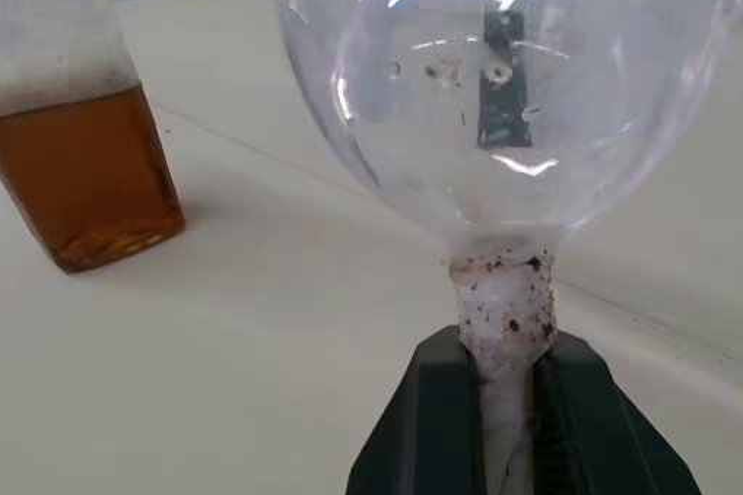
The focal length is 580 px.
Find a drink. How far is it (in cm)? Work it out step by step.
Position in the image: (81, 165)
Edge pixels: (57, 106), (106, 263)
Size in pixels = √((106 - 57)² + (263 - 106)²) = 164 px
Actual size ≈ 6.0 cm
Distance from the camera = focal length × actual size / size in pixels = 580 × 6.0 / 164 = 21.2 cm
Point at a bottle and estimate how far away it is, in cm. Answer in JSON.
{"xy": [67, 136], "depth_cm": 20.2}
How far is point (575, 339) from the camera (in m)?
0.083
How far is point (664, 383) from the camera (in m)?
0.161
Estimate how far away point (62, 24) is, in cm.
18.9
